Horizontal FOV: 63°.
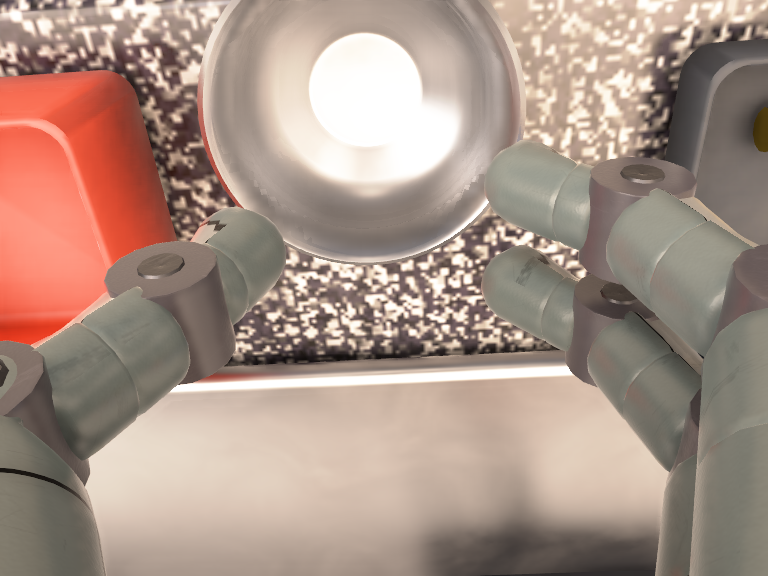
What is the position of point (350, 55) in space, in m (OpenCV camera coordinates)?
(-0.012, -0.081, 0.218)

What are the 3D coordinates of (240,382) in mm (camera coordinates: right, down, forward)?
(-66, 43, 287)

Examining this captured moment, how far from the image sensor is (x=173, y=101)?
23.4 cm

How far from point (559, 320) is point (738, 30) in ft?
0.55

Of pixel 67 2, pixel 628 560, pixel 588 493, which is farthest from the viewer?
pixel 628 560

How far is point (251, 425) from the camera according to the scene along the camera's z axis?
0.30 meters

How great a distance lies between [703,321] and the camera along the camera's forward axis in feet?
0.26

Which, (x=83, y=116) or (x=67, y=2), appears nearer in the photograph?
(x=83, y=116)

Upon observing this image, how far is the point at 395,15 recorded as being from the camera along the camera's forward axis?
20.7 centimetres

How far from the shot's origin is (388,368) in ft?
0.93

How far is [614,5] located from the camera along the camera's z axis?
21.5 cm

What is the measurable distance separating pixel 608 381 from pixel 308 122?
0.16 m

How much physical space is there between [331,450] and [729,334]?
0.26 m

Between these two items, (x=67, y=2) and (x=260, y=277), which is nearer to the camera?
(x=260, y=277)

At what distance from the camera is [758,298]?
7.0 centimetres

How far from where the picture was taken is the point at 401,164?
0.23m

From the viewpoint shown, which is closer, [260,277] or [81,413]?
[81,413]

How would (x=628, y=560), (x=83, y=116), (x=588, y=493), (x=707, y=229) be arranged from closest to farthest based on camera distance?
(x=707, y=229) < (x=83, y=116) < (x=588, y=493) < (x=628, y=560)

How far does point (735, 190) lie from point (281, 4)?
18.6 centimetres

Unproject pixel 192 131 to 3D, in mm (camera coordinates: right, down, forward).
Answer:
(-73, -60, 240)

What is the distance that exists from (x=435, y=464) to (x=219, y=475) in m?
0.11

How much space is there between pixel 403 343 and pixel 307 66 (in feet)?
0.44

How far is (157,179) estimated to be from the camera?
0.796 ft
